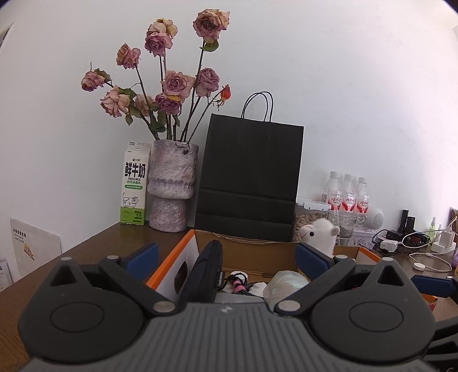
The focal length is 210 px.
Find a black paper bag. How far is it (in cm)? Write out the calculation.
Location: (249, 177)
Opposite edges: (200, 172), (297, 185)
Span in pixels = √((297 - 200)² + (185 - 172)²) = 98 px
Actual span ≈ 25.4 cm
Depth = focal length × actual span / span in pixels = 210 × 25.4 / 98 = 54.4 cm
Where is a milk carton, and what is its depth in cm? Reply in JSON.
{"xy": [134, 189], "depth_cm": 55.5}
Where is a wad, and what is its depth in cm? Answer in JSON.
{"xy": [289, 283], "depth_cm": 19.9}
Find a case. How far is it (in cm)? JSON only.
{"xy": [206, 274], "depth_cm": 21.0}
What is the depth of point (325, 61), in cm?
62.1
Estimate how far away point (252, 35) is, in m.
0.610
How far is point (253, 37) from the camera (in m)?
0.611
